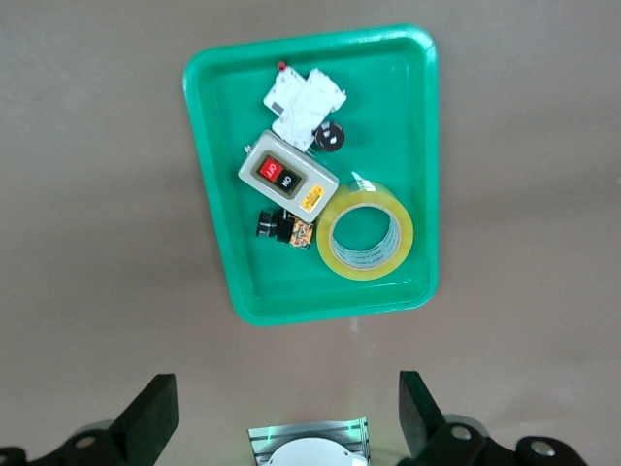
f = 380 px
1. quick q: the tray at pixel 281,283 or the tape, which is smaller in real life?
the tape
2. How do I get the tray at pixel 281,283 to the location of the tape at pixel 374,262? Answer in camera directions: left/right, up/down, forward/back.
right 0.115 m / up 0.032 m / back 0.051 m
